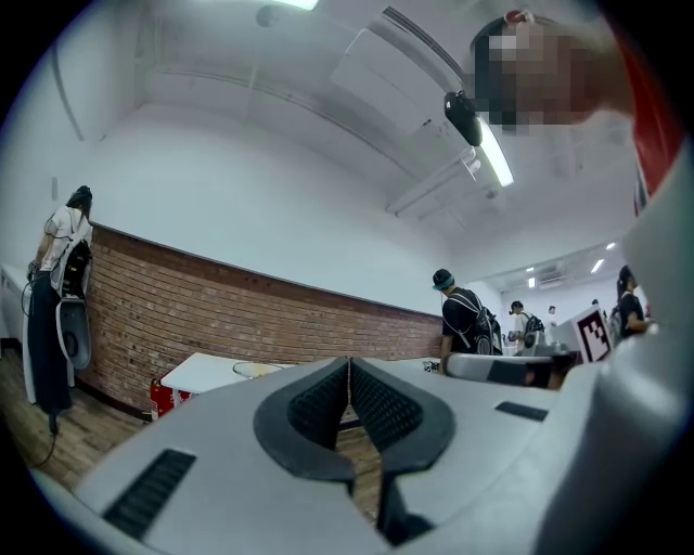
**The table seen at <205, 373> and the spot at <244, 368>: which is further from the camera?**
The spot at <244, 368>

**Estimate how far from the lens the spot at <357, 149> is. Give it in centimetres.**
181.3 cm

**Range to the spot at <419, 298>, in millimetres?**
2273 mm

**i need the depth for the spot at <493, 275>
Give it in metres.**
2.520 m

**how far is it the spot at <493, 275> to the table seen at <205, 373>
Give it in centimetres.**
404.2 cm

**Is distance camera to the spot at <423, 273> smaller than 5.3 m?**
Yes

